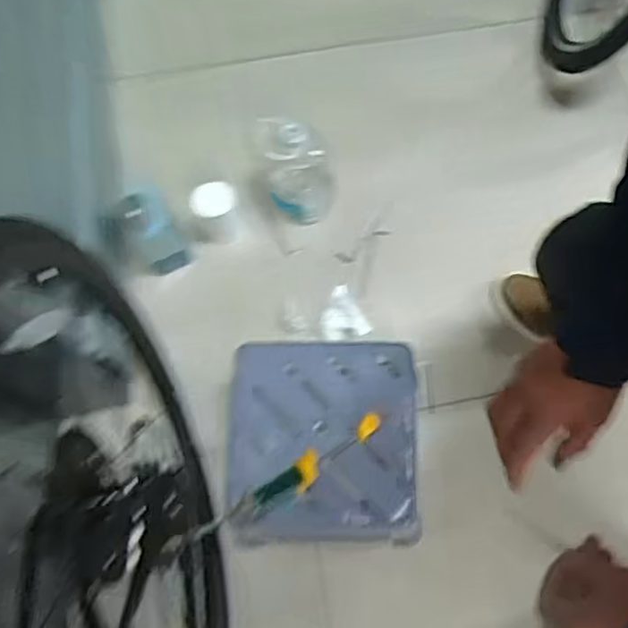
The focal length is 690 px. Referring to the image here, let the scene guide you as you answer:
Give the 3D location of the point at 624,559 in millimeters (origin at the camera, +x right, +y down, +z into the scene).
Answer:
(514, 407, 1104)

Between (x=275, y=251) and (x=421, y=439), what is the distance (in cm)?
42.6

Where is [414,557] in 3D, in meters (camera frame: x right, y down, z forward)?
(0.169, 0.404, 1.147)

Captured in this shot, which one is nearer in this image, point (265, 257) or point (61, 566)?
point (61, 566)

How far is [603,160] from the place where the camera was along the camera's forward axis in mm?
1271

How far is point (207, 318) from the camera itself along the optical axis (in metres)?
1.251

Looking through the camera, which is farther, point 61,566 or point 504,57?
point 504,57

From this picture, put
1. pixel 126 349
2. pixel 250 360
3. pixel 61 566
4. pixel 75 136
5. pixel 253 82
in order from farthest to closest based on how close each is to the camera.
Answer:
pixel 253 82 > pixel 75 136 > pixel 126 349 > pixel 250 360 > pixel 61 566

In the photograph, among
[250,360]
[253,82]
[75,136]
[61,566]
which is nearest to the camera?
[61,566]

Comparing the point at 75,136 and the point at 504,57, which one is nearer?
the point at 75,136

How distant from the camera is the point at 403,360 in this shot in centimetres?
95.1

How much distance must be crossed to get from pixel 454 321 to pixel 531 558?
0.417 meters

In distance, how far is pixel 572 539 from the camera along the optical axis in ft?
3.720

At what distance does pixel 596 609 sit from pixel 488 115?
992 mm

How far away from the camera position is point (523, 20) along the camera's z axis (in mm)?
1409

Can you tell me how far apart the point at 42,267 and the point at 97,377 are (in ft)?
0.948

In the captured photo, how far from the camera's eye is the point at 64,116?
1193mm

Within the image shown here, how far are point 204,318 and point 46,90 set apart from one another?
44.9 cm

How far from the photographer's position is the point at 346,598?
3.707 ft

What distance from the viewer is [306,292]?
1.252 metres

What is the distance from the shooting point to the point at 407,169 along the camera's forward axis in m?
1.283

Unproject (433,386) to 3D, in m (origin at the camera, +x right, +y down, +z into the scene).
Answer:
(0.210, 0.127, 1.191)

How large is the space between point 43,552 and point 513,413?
0.553 meters
